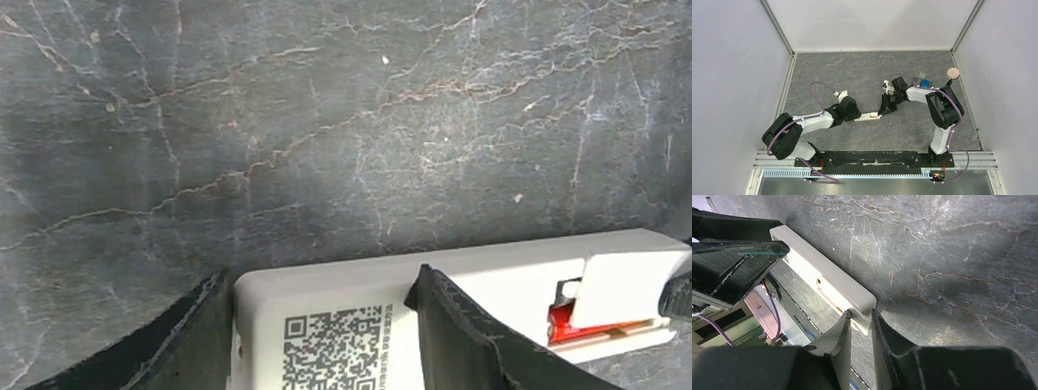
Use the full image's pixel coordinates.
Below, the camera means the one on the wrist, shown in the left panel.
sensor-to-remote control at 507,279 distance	16.3 cm
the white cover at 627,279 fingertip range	9.6 cm
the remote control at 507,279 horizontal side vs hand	right
